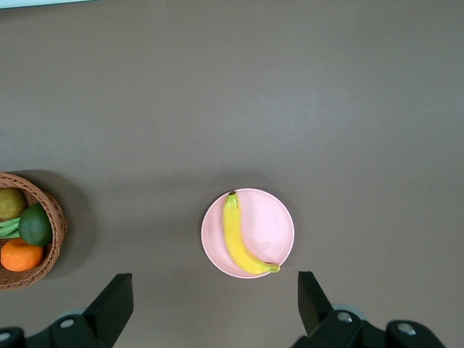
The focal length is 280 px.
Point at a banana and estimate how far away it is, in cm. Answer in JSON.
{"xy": [242, 257], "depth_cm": 58.6}
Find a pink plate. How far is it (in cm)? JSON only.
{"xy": [268, 231], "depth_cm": 61.6}
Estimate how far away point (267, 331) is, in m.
0.648
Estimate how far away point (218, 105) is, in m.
0.592
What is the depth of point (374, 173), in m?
0.602
